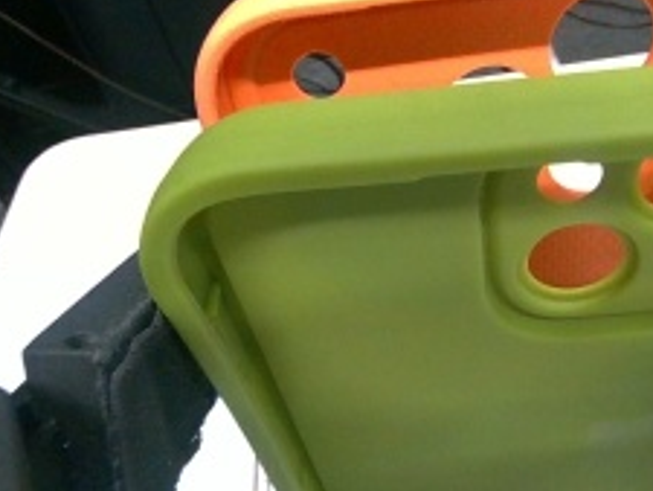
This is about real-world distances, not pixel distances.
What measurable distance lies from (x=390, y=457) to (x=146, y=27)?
1168 millimetres

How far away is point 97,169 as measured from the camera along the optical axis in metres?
0.336

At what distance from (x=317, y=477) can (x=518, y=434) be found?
0.033 m

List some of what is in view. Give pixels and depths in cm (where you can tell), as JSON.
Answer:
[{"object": "orange phone case", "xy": [462, 24]}, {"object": "olive-green phone case", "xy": [404, 399], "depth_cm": 9.0}]

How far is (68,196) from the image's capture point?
0.327 metres

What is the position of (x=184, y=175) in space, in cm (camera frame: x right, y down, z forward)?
(-1.3, -0.7, 6.3)

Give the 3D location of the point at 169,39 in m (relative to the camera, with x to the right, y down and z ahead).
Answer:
(-0.273, -0.368, 1.166)

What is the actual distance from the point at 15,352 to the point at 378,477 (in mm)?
196

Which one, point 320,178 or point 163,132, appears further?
point 163,132

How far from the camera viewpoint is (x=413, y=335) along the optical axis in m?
0.081

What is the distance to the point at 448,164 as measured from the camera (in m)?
0.056

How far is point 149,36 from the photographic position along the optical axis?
115.8cm

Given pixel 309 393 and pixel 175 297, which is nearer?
pixel 175 297

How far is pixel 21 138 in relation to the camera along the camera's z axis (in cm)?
117.5

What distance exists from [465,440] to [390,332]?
0.088 feet

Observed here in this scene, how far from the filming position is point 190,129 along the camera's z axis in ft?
1.119

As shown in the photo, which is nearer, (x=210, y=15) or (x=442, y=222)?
(x=442, y=222)

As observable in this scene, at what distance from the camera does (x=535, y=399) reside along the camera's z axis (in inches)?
3.44
